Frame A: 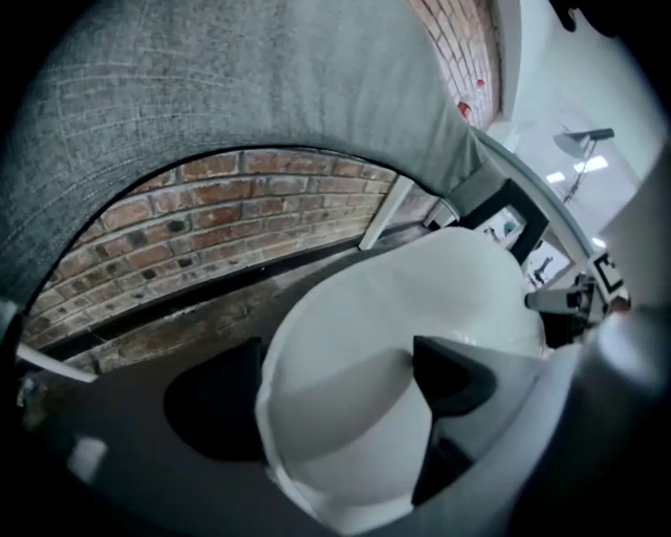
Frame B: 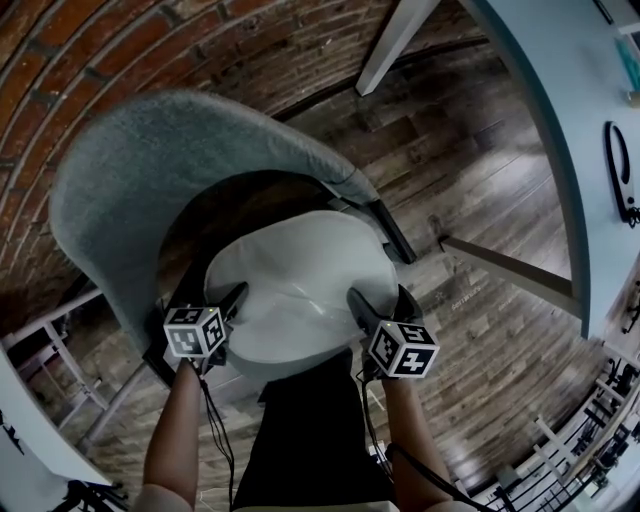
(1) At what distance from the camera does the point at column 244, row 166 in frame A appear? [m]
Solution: 0.259 m.
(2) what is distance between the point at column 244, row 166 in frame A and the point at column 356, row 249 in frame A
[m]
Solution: 0.716 m.
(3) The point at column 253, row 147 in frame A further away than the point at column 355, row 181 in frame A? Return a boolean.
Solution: False
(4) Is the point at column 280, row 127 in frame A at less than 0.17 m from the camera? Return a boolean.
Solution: True
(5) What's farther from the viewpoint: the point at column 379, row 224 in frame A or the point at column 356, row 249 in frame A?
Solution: The point at column 356, row 249 in frame A.
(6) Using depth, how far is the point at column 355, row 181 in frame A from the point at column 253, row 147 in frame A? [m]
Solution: 0.465 m.
